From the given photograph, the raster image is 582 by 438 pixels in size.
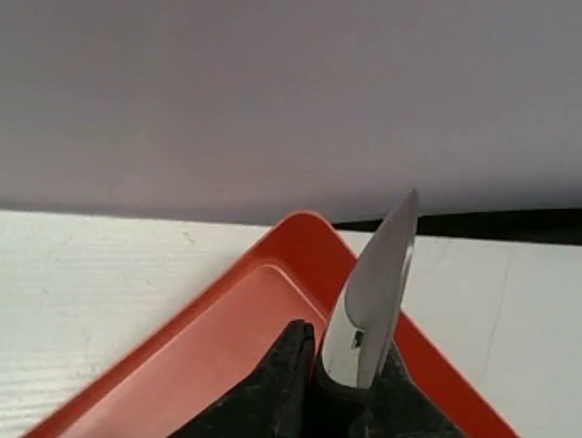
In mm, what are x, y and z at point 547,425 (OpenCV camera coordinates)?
(151, 121, 372)

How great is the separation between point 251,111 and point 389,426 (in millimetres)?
216

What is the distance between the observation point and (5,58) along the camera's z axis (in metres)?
0.242

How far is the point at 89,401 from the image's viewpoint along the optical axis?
0.966 ft

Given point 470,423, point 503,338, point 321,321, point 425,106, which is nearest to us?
point 425,106

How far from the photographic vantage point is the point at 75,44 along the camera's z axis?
239 mm

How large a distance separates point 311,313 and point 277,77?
0.133 meters

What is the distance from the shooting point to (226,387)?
31.9cm

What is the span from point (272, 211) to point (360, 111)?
9.1cm

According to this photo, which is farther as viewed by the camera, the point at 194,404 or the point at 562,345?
the point at 562,345

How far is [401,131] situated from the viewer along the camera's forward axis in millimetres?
317

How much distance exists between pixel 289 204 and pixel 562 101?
0.150 meters

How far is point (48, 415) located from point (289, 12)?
0.195 m

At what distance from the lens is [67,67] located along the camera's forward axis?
250 mm

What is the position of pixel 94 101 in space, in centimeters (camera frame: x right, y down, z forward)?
(-7.5, -4.5, 26.9)

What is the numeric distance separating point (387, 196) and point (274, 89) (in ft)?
0.435

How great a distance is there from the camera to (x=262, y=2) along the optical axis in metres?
0.228

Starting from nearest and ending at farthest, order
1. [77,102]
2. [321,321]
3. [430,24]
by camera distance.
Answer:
[430,24] < [77,102] < [321,321]

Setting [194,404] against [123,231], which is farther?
[123,231]

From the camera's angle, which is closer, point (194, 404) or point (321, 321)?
point (194, 404)

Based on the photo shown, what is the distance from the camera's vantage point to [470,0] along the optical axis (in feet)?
0.768

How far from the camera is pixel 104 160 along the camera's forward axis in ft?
1.005

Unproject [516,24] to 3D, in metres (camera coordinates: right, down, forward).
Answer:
(0.085, -0.073, 0.248)
